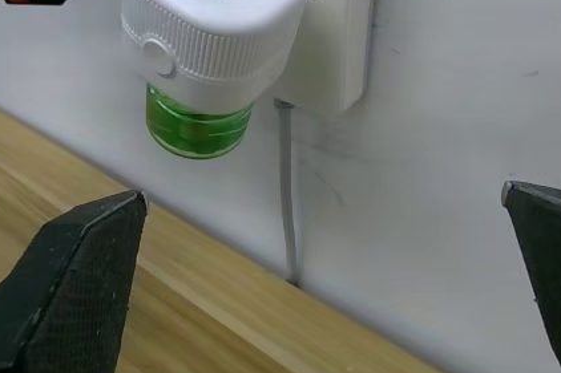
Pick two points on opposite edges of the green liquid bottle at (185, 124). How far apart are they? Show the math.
True span ≈ 3.6 cm
Opposite edges: (146, 117), (243, 136)
Apparent span = √((243 - 146)² + (136 - 117)²) = 99 px
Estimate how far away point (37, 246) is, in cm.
7.5
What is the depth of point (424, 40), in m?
0.217
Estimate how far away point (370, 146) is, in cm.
26.9
